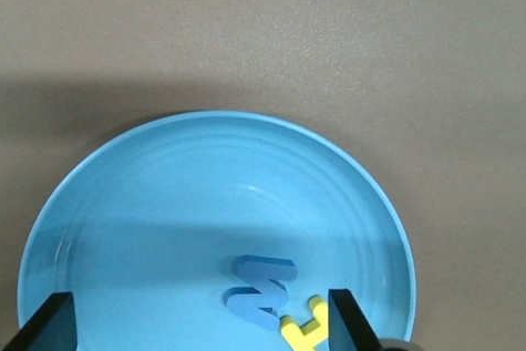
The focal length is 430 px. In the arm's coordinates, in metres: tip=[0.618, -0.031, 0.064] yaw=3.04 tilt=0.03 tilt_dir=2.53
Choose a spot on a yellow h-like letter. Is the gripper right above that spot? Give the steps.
Yellow h-like letter: at (302, 338)
Spot straight below the gripper: (205, 239)
Error right in the image ~ 0.051 m
Error up in the image ~ -0.056 m
Image right, in the arm's axes = (cos(yaw), sin(yaw)) = (cos(3.04), sin(3.04)) = (-0.995, 0.101)
Image up, in the arm's axes = (-sin(yaw), cos(yaw)) = (-0.101, -0.995)
Move = error right * image right + error up * image up = 0.051 * (-0.995, 0.101) + (-0.056) * (-0.101, -0.995) = (-0.045, 0.061) m
Target = tip + move = (0.618, -0.031) + (-0.045, 0.061) = (0.573, 0.030) m
Length of the move = sqrt((-0.045)**2 + 0.061**2) = 0.076 m
Lined up (within 0.02 m)? 0.076 >= 0.02, so no
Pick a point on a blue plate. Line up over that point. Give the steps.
Blue plate: at (141, 233)
Spot straight below the gripper: (205, 239)
Error right in the image ~ -0.034 m
Error up in the image ~ 0.005 m
Image right, in the arm's axes = (cos(yaw), sin(yaw)) = (cos(3.04), sin(3.04)) = (-0.995, 0.101)
Image up, in the arm's axes = (-sin(yaw), cos(yaw)) = (-0.101, -0.995)
Move = error right * image right + error up * image up = -0.034 * (-0.995, 0.101) + 0.005 * (-0.101, -0.995) = (0.033, -0.008) m
Target = tip + move = (0.618, -0.031) + (0.033, -0.008) = (0.651, -0.039) m
Length of the move = sqrt(0.033**2 + (-0.008)**2) = 0.034 m
Lined up before the move (within 0.02 m)? 0.034 >= 0.02, so no
